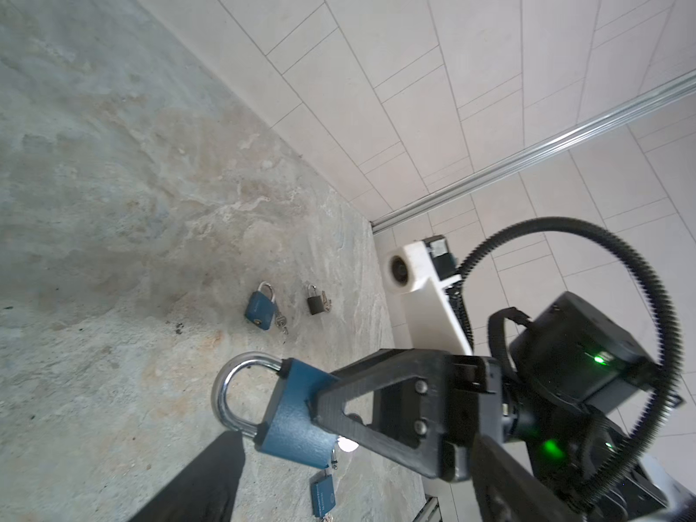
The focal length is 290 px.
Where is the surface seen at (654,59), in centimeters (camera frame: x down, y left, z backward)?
(-38.5, -62.9, -60.0)

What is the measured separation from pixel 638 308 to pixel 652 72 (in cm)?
47.5

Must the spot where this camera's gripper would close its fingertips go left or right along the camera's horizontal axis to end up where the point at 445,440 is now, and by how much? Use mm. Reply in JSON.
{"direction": "right", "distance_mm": 55}

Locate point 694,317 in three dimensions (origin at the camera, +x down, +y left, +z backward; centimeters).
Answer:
(10.5, -69.3, -55.1)

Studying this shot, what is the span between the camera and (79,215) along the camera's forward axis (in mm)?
259

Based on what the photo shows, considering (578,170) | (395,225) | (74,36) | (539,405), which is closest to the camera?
(539,405)

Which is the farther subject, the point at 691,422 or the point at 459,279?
the point at 691,422

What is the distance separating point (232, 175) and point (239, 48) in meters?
0.20

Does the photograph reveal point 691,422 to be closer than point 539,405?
No

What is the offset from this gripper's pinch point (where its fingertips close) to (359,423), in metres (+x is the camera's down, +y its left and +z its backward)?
(0.027, -0.004, -0.064)

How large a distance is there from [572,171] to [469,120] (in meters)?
0.31

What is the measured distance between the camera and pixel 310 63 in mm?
525

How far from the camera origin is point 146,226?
1.002ft

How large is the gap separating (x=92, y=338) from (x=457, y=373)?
27.7 centimetres

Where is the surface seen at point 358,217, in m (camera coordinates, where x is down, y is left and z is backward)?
(-0.113, -0.031, -0.842)

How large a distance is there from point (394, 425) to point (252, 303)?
0.841ft

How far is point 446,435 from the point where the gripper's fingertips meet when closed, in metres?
0.10

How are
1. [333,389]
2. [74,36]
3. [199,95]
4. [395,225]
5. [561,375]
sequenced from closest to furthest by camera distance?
[333,389] → [561,375] → [74,36] → [199,95] → [395,225]

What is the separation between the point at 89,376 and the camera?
8.86 inches

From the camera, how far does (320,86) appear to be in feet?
1.84

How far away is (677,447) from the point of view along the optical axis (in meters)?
0.51

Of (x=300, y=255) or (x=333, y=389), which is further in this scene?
(x=300, y=255)

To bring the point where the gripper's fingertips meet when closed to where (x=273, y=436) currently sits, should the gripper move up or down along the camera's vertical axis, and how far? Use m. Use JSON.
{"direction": "down", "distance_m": 0.024}

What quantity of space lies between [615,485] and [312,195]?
0.60 metres

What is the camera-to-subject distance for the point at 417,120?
0.66m

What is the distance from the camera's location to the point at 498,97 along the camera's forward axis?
632 millimetres

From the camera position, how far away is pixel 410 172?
0.80m
